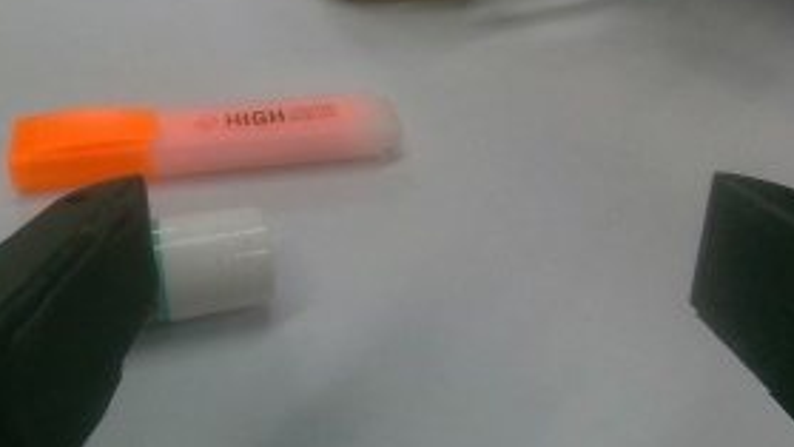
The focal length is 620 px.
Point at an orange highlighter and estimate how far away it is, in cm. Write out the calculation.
Position in the image: (78, 146)
Opposite edges: (11, 154), (396, 117)
Span in the image = sqrt((396 - 11)**2 + (154 - 117)**2) = 387 px
Real span ~ 12.0 cm
Distance = focal length * real span / span in the image = 620 * 12.0 / 387 = 19.2 cm
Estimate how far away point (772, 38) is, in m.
0.32
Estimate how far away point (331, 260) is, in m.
0.18
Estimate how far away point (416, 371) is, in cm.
16.1
